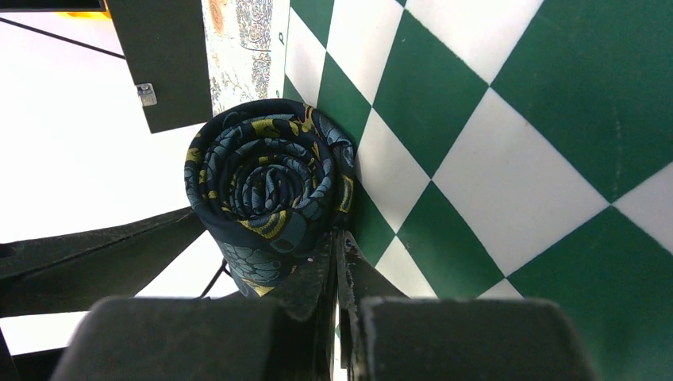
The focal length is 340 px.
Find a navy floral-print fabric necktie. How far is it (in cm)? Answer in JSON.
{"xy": [270, 171], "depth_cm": 16.9}
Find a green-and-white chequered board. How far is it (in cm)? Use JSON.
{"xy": [498, 99], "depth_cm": 8.3}
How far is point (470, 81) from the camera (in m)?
0.088
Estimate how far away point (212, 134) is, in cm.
16.4
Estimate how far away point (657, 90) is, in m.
0.057
